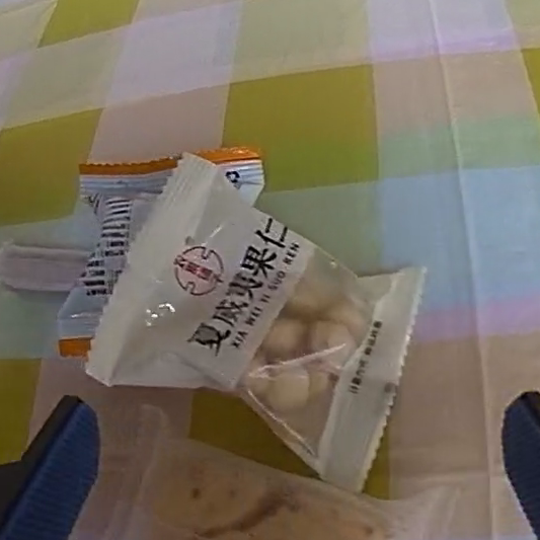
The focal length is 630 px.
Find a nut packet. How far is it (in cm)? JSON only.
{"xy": [223, 292], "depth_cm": 15.9}
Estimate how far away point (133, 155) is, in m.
0.232
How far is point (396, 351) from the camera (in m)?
0.165
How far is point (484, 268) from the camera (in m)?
0.177
